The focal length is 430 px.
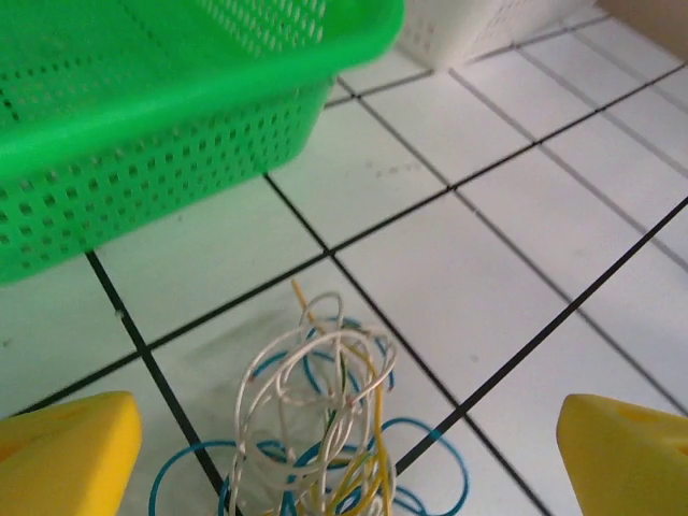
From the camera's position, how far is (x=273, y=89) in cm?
14.8

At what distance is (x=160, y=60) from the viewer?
0.278 meters

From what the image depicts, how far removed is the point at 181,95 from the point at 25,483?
0.105 metres

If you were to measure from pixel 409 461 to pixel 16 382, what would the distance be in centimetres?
15.8

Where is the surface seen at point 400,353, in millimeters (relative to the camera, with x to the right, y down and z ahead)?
(28, 44, 201)

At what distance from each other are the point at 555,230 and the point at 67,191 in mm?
264

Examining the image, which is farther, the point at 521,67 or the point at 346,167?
the point at 521,67

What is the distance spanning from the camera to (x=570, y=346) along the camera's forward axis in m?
0.223

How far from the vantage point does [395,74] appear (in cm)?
33.2

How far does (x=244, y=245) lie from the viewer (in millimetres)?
217

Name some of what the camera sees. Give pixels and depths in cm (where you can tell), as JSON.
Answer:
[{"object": "white tiled table", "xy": [517, 280], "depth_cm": 24.1}, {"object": "cables", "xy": [321, 419]}]

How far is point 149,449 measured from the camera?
15.9 cm

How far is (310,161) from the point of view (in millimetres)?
260

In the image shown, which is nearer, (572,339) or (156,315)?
(156,315)

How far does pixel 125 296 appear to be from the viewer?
190 millimetres

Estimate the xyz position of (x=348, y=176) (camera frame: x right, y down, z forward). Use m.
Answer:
(0.004, -0.051, 0.259)

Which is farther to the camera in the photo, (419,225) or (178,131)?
(419,225)

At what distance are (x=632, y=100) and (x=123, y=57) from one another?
0.427 metres
